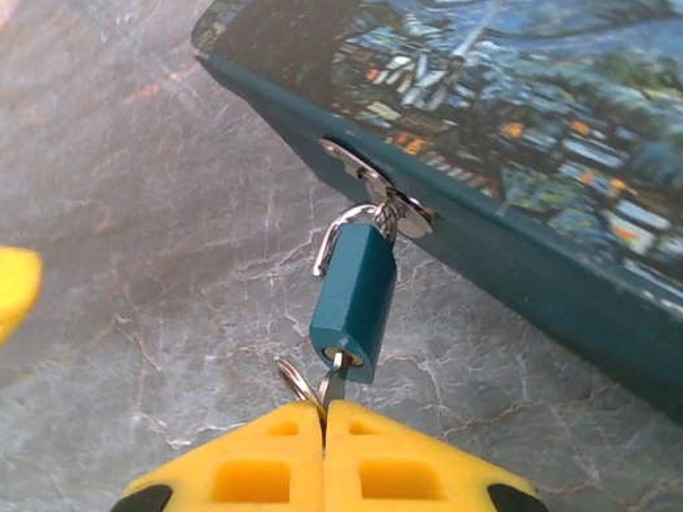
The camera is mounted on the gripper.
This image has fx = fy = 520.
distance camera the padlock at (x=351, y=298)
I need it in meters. 0.104 meters
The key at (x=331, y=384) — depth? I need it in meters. 0.099 meters
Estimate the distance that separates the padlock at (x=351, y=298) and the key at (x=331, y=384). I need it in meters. 0.017 meters
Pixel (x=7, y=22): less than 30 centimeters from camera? no
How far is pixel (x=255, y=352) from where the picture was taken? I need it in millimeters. 186 millimeters
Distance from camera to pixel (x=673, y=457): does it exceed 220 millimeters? no
